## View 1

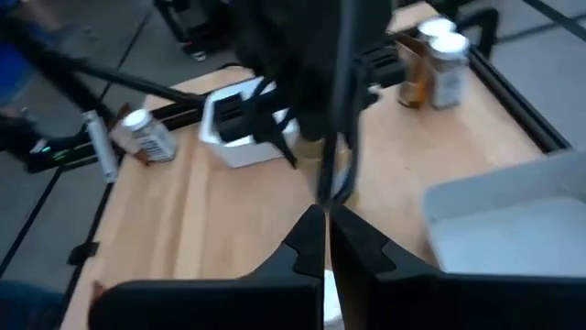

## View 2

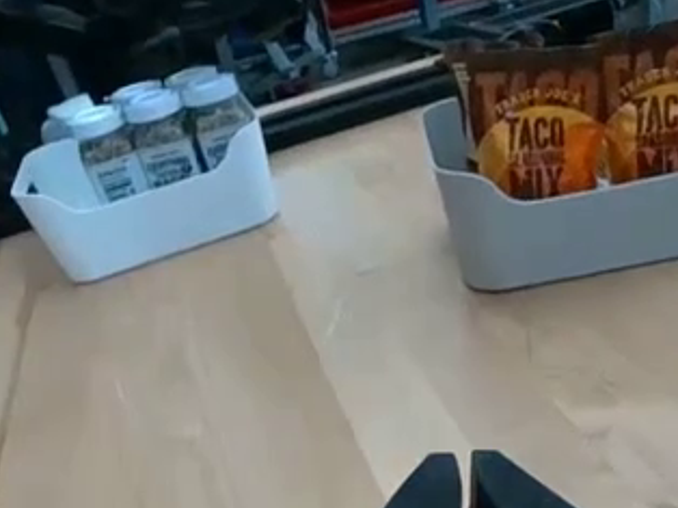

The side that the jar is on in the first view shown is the right.
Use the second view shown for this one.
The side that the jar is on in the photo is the left.
